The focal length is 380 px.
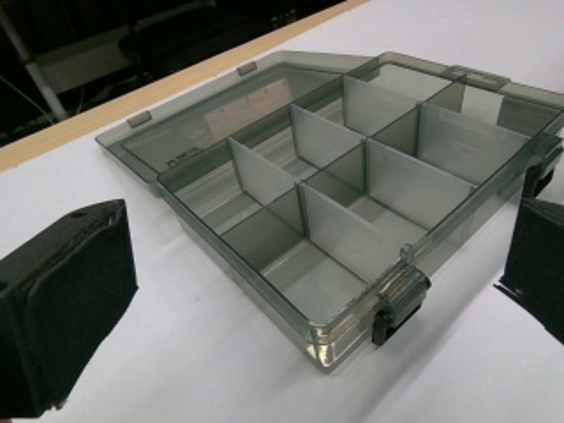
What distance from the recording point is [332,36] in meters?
0.43

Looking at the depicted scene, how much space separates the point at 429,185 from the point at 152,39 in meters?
1.22

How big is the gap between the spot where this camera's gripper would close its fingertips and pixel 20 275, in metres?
0.07

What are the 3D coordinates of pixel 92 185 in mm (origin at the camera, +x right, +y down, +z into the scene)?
(-140, -19, 285)

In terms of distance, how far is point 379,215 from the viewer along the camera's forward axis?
220mm

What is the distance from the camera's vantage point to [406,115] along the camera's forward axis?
0.22 metres

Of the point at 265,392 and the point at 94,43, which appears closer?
the point at 265,392

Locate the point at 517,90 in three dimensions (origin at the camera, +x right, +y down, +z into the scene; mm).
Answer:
(142, -73, 226)

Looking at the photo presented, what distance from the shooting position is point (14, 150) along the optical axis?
38.6 cm

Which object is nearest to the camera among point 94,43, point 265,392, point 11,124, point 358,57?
point 265,392

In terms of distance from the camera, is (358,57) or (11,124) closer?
(358,57)

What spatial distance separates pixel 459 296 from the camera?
0.576 ft

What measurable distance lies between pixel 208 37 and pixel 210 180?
1055 mm

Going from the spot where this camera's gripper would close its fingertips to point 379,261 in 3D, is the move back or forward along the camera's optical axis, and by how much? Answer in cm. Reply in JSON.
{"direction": "forward", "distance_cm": 5.8}

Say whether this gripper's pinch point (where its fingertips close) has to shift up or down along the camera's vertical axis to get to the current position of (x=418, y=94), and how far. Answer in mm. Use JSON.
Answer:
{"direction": "up", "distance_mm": 88}

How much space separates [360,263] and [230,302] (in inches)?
2.66

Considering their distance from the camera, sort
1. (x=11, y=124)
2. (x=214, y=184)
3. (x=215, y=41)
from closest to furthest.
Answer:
(x=214, y=184) → (x=215, y=41) → (x=11, y=124)

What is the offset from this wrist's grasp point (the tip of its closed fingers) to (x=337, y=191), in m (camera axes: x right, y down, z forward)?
(0.018, -0.013, 0.099)

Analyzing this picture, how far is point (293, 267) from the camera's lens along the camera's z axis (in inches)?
7.91

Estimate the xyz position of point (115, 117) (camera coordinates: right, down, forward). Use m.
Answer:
(-0.175, -0.100, 0.407)

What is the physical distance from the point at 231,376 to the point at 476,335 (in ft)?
0.35

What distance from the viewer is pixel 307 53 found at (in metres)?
0.40

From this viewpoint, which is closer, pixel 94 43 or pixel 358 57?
pixel 358 57

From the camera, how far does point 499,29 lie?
15.07 inches

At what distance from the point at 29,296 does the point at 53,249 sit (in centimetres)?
1.1

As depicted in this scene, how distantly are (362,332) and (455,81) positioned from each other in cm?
17.4

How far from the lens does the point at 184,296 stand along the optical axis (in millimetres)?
200
